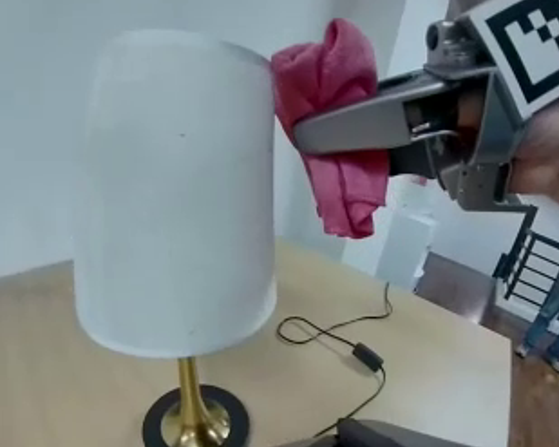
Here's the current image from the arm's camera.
Query: How far away does point <406, 160> sit from the point where this was shot? Answer in millimeters. Roughly is fine. Digits only.
Result: 208
Query: Point <228, 400> and point <324, 185>: which is further from the camera?
Result: point <228, 400>
Query: Compare point <284, 323> with point <364, 140>: which one is closer to the camera?
Result: point <364, 140>
Query: how much behind point <201, 212> is point <348, 319>
Answer in millimeters. Roughly is fine. Digits only.
Result: 429
